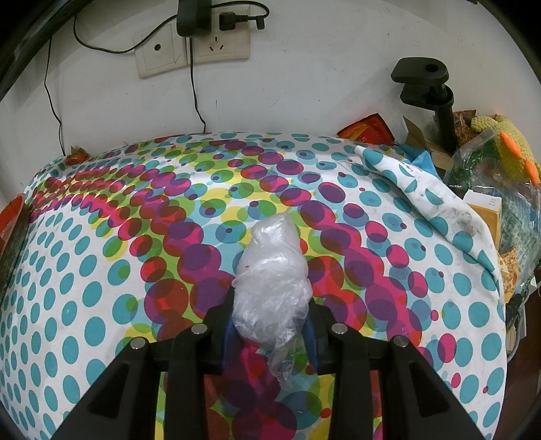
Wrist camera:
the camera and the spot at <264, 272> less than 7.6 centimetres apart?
no
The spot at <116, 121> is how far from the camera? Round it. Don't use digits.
twenty-six centimetres
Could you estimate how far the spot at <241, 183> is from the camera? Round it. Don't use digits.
twenty-one centimetres
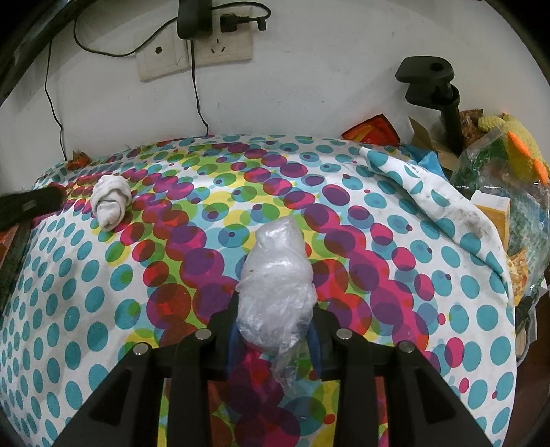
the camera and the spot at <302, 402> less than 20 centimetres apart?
yes
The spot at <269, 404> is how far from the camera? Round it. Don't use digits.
nine centimetres
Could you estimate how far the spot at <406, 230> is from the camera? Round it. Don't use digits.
seventeen centimetres
